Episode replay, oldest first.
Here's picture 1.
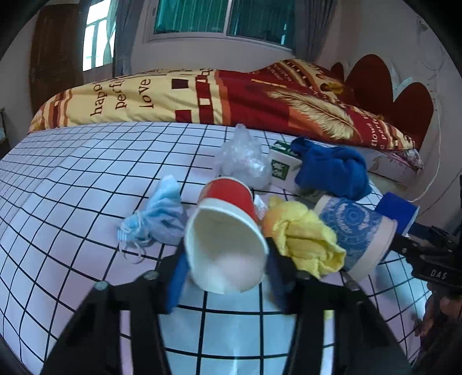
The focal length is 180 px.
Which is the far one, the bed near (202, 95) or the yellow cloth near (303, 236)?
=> The bed
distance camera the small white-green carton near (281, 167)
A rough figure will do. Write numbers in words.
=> Twenty-two centimetres
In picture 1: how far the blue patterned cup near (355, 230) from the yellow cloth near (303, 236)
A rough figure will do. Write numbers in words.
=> Five centimetres
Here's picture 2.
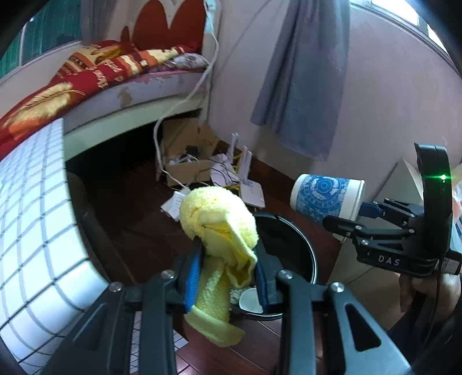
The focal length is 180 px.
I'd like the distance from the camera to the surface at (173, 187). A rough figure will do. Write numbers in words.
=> Seventy-seven centimetres
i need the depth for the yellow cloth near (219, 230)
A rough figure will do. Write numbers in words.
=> Ten centimetres
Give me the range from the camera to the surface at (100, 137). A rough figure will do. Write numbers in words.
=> Fifty-one centimetres
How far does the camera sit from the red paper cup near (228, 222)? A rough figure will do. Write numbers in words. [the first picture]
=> Ten centimetres
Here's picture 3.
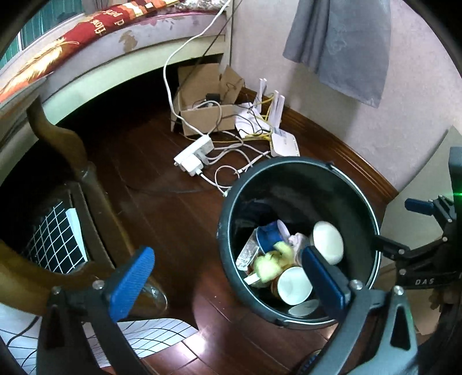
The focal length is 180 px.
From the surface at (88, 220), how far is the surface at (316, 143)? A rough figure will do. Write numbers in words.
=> Eighty-three centimetres
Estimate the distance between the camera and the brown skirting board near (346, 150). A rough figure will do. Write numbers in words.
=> Fifty-five centimetres
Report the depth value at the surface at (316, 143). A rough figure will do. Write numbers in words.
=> Sixty-two centimetres
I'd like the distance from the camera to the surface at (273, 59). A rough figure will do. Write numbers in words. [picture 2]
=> Forty-one centimetres
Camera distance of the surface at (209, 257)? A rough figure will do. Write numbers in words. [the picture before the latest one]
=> Eleven centimetres
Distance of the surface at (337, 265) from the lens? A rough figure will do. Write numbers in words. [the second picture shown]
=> Fifty-three centimetres
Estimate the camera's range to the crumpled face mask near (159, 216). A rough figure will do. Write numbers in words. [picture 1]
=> Fifteen centimetres
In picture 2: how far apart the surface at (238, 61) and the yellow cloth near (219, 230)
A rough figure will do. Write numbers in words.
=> Eighty-four centimetres
